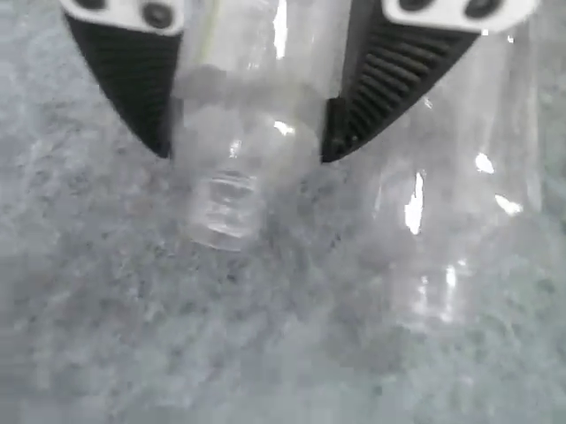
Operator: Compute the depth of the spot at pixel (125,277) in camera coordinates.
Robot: Roughly 11.4 centimeters
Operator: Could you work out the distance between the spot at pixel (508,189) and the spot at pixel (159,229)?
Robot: Roughly 10.9 centimeters
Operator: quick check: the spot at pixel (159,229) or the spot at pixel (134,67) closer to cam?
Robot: The spot at pixel (134,67)
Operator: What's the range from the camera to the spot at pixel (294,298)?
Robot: Roughly 11.2 centimeters
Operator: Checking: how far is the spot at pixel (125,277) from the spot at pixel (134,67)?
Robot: Roughly 5.8 centimeters
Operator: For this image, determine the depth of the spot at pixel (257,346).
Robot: Roughly 10.7 centimeters
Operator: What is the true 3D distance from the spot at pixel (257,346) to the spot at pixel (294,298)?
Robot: Roughly 1.6 centimeters
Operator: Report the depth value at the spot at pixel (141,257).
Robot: Roughly 11.7 centimeters
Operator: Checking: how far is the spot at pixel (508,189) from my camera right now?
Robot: Roughly 12.6 centimeters
